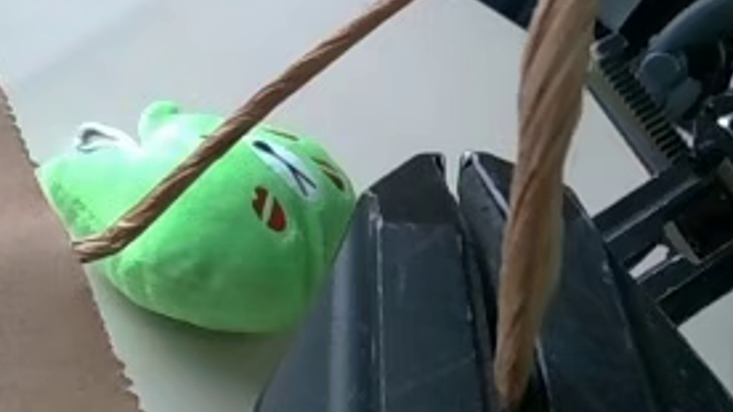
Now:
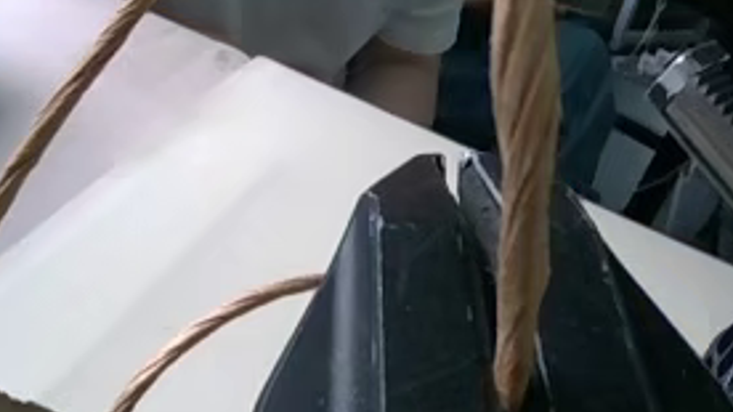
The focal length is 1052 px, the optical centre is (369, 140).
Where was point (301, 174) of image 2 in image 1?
out of view
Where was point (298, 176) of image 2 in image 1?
out of view
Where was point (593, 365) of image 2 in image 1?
on the gripper
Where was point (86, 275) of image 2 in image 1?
[25, 12]
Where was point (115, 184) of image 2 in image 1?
out of view
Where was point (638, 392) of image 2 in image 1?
on the gripper
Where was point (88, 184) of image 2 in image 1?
out of view
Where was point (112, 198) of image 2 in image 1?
out of view
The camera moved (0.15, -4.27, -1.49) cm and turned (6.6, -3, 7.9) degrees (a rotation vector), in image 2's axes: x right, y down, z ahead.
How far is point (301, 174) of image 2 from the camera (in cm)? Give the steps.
Same point in image 1: out of view, so can't triangulate
Depth: about 60.3 cm
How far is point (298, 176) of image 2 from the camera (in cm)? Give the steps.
Same point in image 1: out of view, so can't triangulate
Depth: about 60.0 cm
